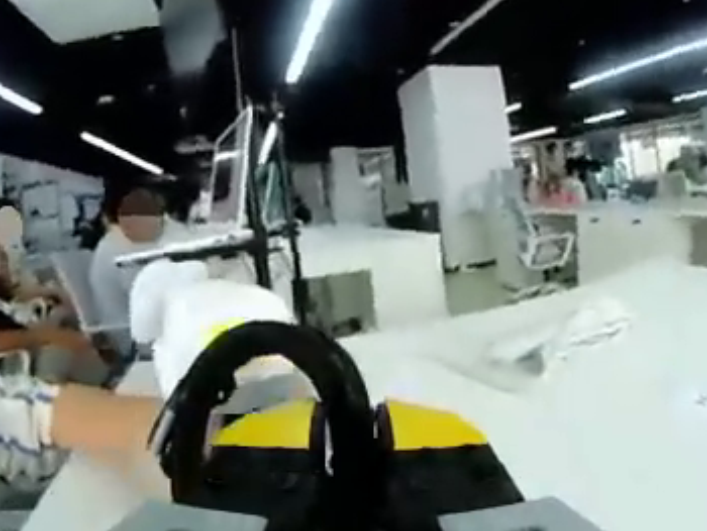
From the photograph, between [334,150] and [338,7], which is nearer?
[338,7]

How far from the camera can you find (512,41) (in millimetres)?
4119

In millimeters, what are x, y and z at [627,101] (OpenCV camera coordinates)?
(3643, -2058, 4512)

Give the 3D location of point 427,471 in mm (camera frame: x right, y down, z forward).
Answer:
(15, 42, 78)

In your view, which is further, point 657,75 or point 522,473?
point 657,75

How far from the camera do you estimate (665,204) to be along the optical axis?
8.573 feet

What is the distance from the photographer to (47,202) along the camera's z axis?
4.286 meters

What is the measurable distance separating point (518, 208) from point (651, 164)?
2369 millimetres

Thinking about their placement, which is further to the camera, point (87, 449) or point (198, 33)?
point (198, 33)

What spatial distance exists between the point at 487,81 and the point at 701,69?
2861 millimetres

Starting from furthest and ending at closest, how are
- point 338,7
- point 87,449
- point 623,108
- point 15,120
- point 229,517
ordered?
point 623,108 → point 15,120 → point 338,7 → point 87,449 → point 229,517

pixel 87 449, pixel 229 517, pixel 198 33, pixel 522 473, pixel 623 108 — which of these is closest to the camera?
pixel 229 517

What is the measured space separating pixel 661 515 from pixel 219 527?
0.287 meters

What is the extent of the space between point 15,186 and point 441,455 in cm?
579.7

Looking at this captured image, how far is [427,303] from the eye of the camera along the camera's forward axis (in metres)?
2.277

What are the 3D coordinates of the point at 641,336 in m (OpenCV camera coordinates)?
(0.392, 0.108, 0.486)

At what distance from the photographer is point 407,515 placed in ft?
0.216

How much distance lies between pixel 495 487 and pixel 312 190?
17.764 feet

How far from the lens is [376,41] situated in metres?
4.129

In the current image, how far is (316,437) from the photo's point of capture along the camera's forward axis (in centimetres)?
9.1

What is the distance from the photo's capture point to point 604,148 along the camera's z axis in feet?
14.614

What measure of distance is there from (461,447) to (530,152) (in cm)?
551.2

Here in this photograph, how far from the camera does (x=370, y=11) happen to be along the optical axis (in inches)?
134.57
